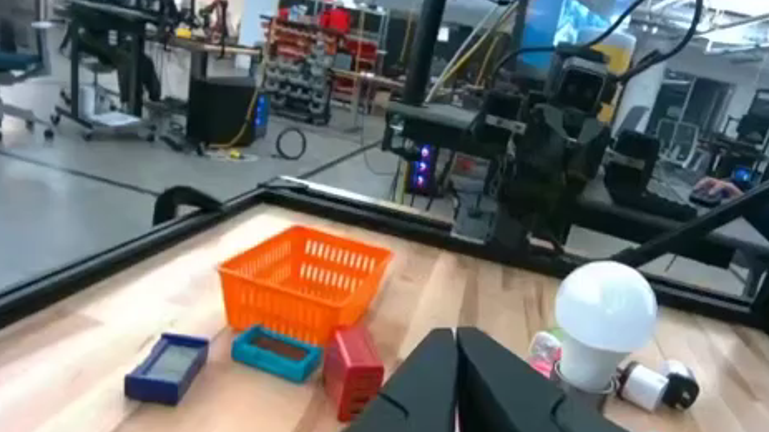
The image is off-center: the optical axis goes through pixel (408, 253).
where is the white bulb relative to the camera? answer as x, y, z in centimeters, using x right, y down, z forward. (11.2, 2.7, 30.6)
